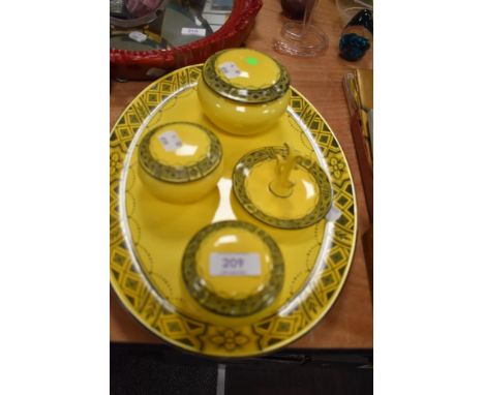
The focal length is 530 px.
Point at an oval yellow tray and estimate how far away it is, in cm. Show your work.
Position in the image: (176, 224)
Opposite edges: (124, 111), (306, 330)
Apparent span = √((306 - 124)² + (330 - 111)²) = 285 px
True span ≈ 26.5 cm
Distance = focal length × true span / apparent span = 530 × 26.5 / 285 = 49.3 cm
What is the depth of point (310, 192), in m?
0.52
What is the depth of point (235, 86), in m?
0.51
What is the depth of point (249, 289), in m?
0.42
